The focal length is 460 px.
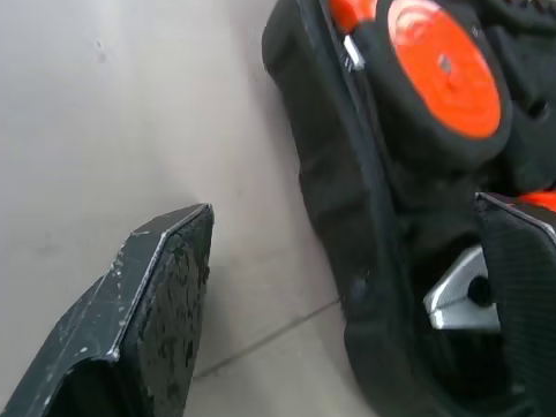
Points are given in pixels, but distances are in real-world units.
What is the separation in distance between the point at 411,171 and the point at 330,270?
32 millimetres

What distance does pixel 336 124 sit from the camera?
10.7 centimetres

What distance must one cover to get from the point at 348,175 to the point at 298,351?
0.042 metres

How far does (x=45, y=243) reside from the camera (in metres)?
0.090

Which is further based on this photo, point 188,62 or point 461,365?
point 188,62

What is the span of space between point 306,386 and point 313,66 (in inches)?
2.97

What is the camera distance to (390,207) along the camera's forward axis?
0.329ft

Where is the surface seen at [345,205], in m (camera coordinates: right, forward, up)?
(0.016, 0.106, 0.001)

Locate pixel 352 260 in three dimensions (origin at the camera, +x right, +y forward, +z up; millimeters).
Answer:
(17, 106, -12)

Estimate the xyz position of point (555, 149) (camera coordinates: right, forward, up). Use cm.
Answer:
(9.1, 14.3, 1.9)

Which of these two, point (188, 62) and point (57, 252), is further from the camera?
point (188, 62)

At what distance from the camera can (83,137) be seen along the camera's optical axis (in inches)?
4.03

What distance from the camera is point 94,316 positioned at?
6.5cm

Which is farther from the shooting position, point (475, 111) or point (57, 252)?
point (475, 111)

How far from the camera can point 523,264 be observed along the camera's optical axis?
0.251 ft

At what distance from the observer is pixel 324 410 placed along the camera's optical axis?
101mm

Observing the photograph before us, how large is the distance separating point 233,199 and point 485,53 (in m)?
0.090

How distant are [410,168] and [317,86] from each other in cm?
3.1

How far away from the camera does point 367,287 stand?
0.333ft

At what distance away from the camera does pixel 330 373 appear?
105 millimetres
